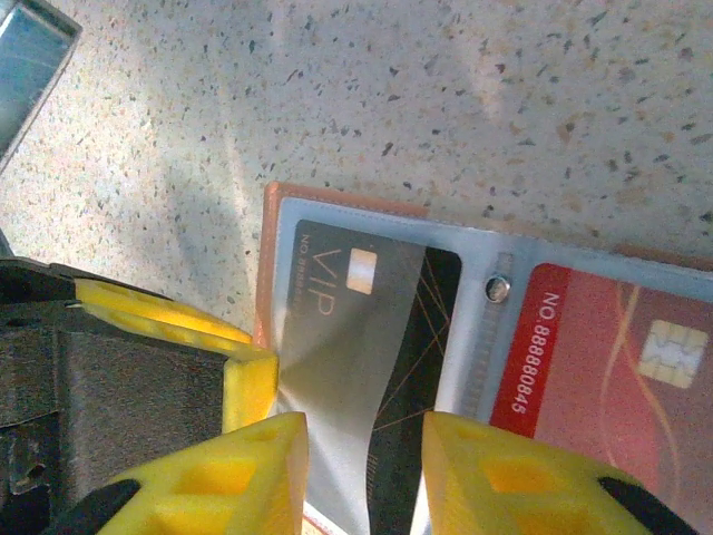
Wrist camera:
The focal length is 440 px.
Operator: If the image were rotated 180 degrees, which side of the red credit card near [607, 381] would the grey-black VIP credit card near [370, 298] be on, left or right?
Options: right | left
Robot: right
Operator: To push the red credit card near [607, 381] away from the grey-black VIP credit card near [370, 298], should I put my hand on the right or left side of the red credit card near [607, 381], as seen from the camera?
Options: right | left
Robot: left
